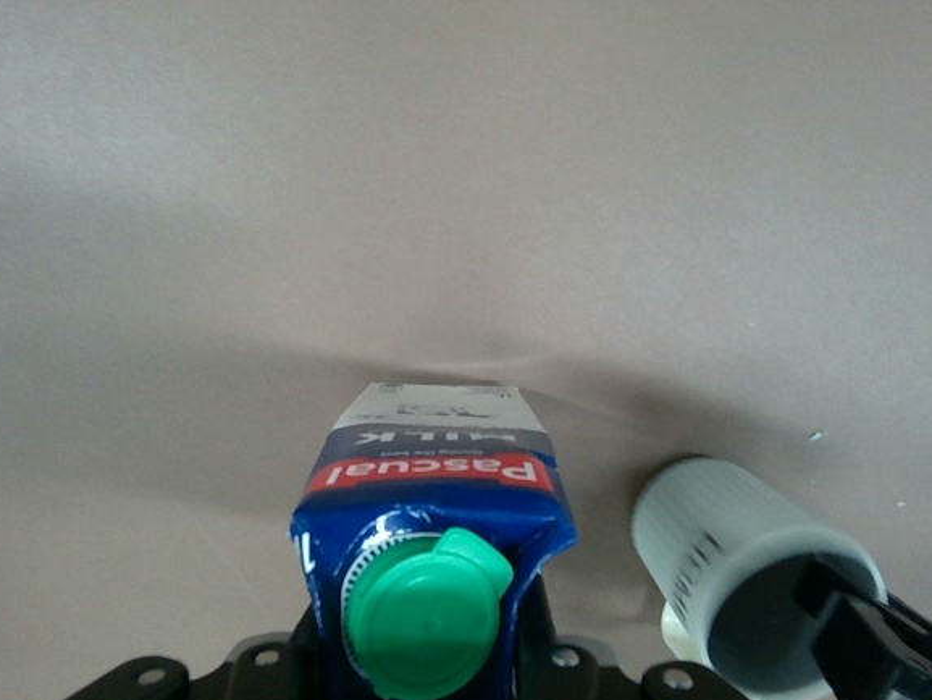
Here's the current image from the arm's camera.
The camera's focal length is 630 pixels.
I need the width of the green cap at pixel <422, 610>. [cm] 2.9 centimeters
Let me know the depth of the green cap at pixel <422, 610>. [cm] 11.8 centimeters
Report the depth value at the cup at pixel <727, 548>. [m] 0.244 meters
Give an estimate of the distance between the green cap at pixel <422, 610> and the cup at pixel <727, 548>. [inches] 6.6 inches
